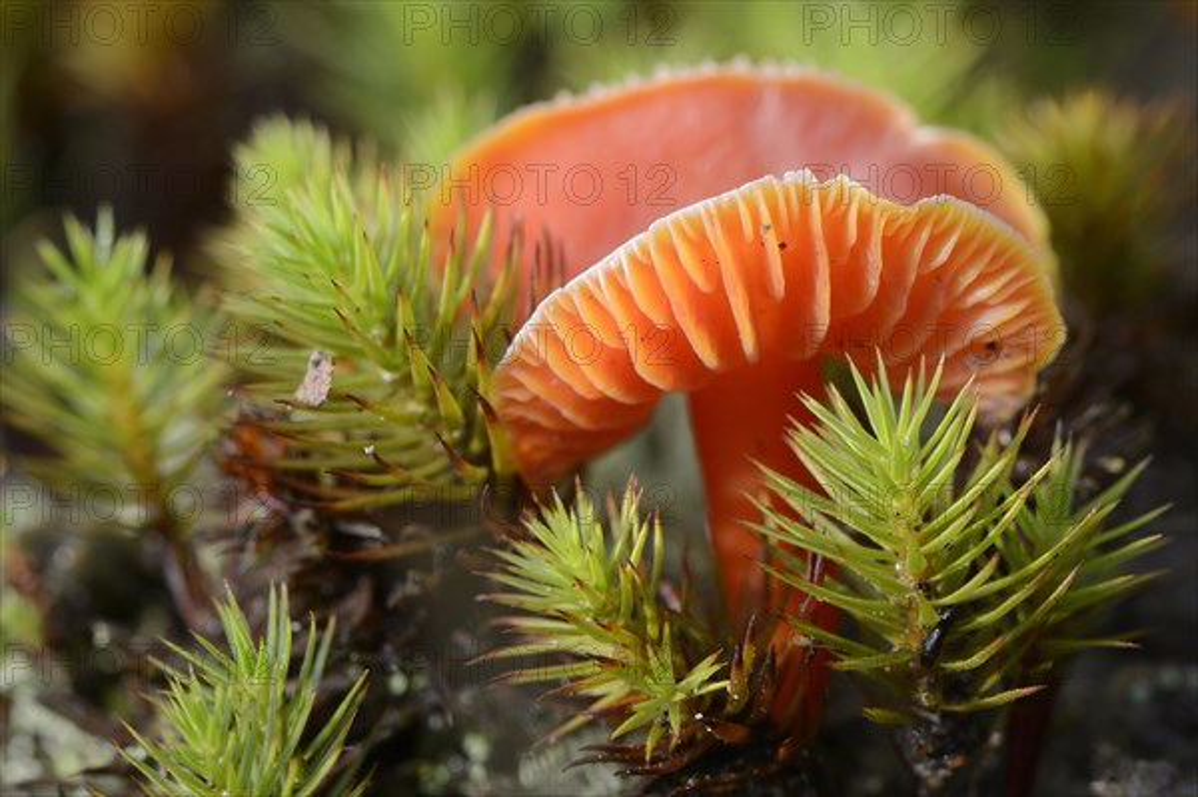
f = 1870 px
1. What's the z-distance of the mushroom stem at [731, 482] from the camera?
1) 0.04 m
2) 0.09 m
2)
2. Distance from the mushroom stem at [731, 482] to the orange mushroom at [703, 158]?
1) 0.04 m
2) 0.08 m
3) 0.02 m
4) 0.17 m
3)
